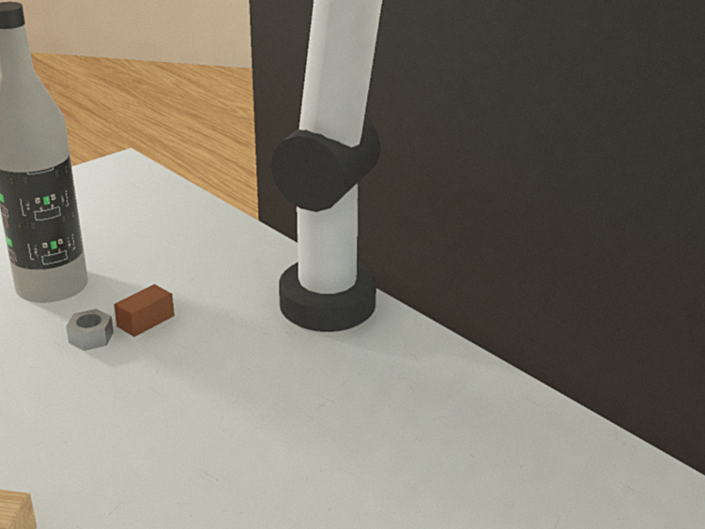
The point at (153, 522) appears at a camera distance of 0.796 metres.
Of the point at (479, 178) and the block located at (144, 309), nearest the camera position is the block located at (144, 309).
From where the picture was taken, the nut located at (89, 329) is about 0.988 metres away.
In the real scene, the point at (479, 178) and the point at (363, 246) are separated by 0.270 metres, point to point.
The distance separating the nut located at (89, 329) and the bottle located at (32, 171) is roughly 0.163 metres.
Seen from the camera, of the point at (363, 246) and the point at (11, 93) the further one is the point at (363, 246).
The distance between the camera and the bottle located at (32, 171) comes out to 0.990 metres.
